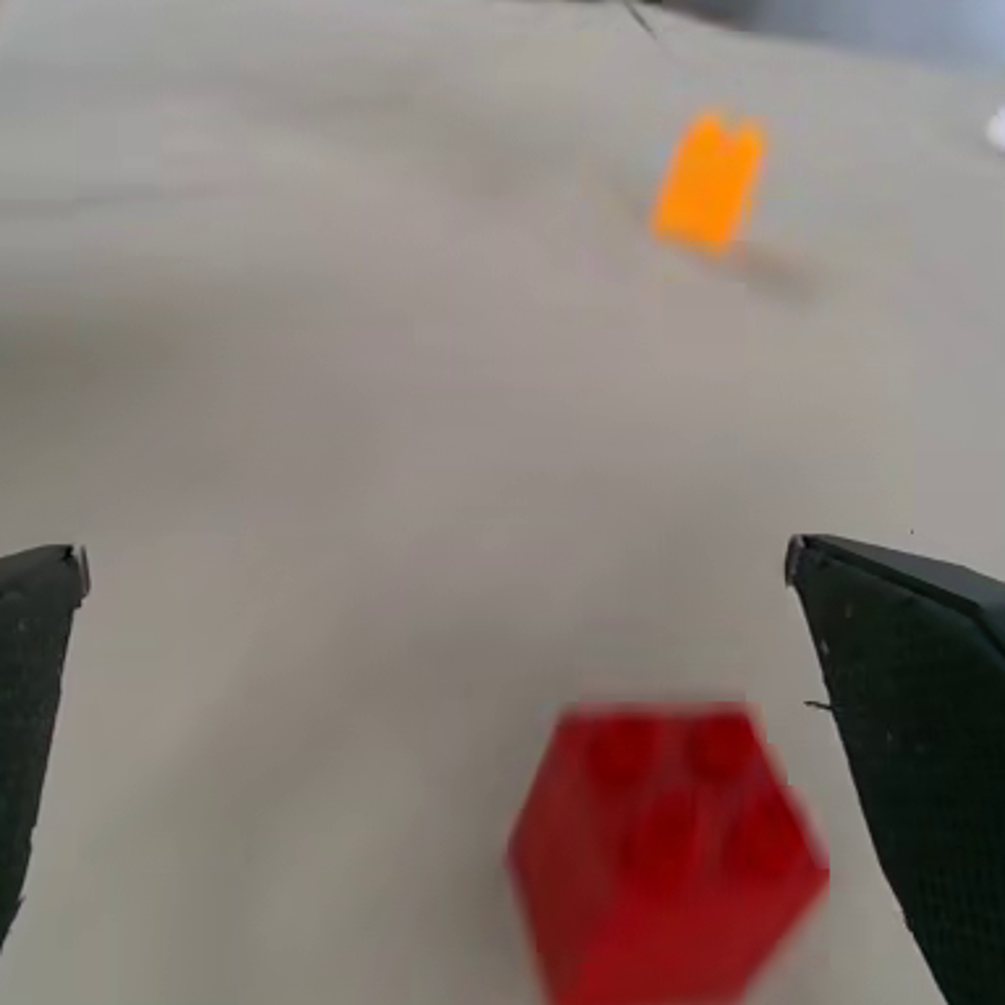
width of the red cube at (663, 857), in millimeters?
Approximately 49 millimeters
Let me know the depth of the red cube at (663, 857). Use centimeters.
Approximately 14.2 centimeters
